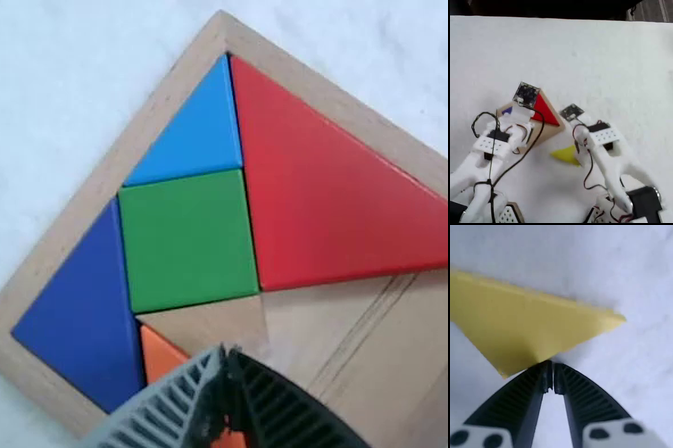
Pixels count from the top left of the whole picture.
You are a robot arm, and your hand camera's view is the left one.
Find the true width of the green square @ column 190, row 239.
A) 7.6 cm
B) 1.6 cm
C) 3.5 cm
C
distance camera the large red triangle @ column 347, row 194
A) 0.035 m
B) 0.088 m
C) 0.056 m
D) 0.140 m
D
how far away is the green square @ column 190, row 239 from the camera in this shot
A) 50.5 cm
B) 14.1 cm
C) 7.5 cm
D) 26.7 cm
B
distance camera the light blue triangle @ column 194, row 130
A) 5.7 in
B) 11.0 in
A
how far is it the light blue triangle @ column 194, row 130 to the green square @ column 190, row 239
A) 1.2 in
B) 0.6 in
A
